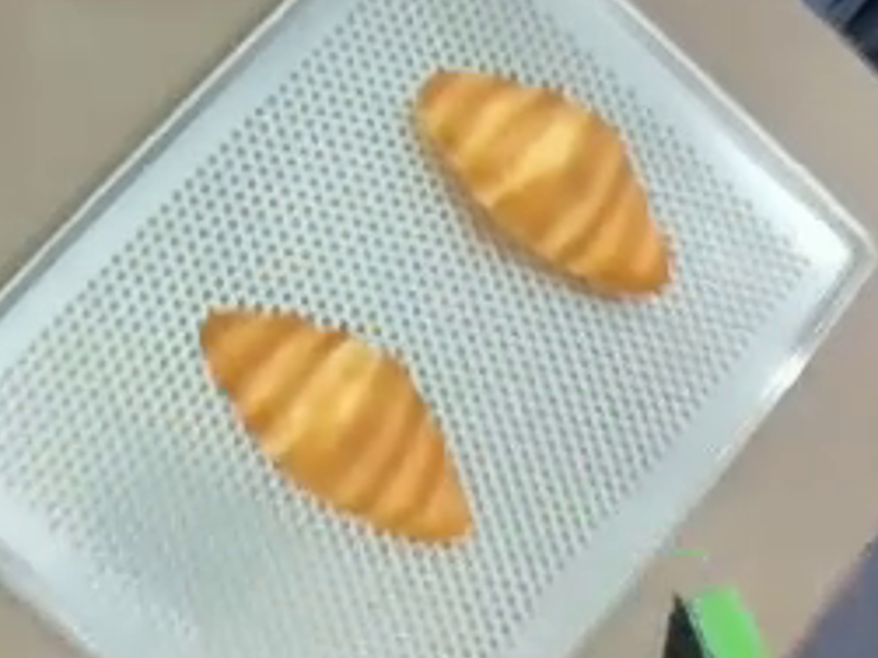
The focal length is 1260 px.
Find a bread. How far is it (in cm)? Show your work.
Location: (337, 414)
Edges: (205, 353), (455, 479)
Size in pixels = sqrt((455 - 205)**2 + (479 - 353)**2) = 280 px
True size ~ 12.4 cm
Distance from the camera = focal length * true size / size in pixels = 1260 * 12.4 / 280 = 55.8 cm
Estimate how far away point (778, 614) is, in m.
0.590
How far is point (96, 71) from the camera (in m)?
0.591
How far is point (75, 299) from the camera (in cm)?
57.3
